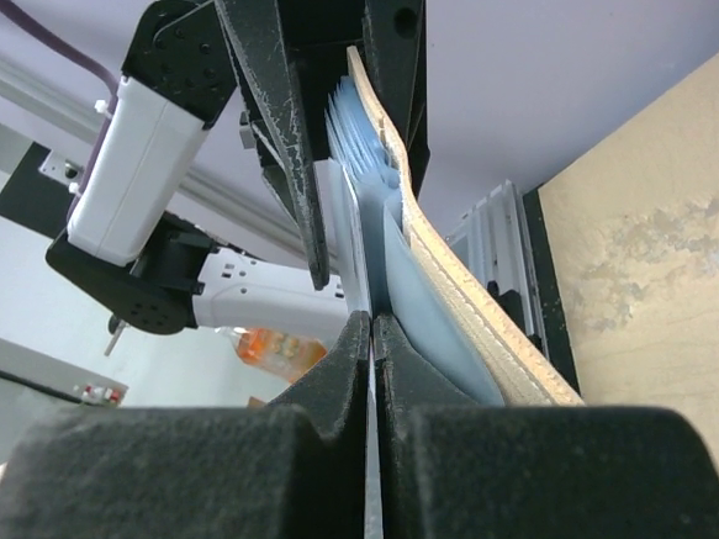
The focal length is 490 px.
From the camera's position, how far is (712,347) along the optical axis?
358 mm

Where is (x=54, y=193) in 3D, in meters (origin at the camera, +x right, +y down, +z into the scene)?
(-0.679, -0.170, 1.088)

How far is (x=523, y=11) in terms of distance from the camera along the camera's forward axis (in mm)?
512

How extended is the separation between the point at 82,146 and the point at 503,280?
85.7cm

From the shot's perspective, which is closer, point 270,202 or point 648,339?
point 648,339

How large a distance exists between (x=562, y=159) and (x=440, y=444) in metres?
0.688

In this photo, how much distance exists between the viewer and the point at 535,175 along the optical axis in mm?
675

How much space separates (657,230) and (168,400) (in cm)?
253.7

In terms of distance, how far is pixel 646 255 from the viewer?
0.446 metres

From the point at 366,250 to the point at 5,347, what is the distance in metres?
2.768

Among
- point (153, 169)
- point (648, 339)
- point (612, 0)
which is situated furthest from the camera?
point (612, 0)

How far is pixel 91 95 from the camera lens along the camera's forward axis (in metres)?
0.658

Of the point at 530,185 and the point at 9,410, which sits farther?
the point at 9,410

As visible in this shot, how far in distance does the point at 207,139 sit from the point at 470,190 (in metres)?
0.387

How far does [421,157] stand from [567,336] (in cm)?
35.6

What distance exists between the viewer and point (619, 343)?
42.9 cm

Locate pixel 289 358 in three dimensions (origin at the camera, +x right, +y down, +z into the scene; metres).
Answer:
(-0.127, 0.161, 0.885)

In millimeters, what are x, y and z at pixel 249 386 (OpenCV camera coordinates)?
(-616, 658, 2744)

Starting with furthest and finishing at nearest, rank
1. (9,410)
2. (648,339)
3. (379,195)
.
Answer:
(9,410) → (648,339) → (379,195)

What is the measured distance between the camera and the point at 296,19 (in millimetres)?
173

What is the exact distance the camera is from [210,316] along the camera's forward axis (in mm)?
442

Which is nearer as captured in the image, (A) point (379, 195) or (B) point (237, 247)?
(A) point (379, 195)

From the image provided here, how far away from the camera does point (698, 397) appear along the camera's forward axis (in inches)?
13.79
